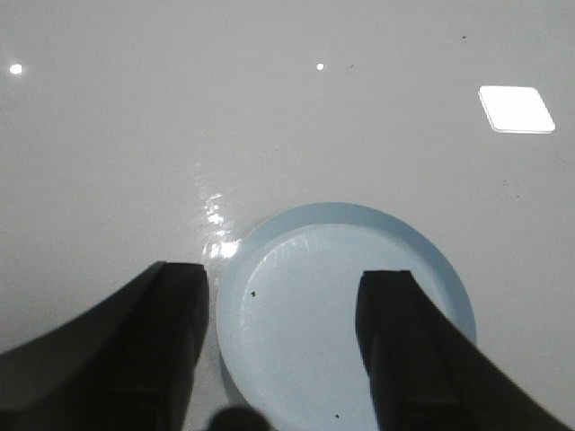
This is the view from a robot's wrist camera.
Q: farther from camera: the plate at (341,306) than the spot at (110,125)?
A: no
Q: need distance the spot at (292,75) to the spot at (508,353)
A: 34.9 cm
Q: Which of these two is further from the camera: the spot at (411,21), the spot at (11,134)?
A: the spot at (411,21)
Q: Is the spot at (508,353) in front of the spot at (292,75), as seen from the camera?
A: yes
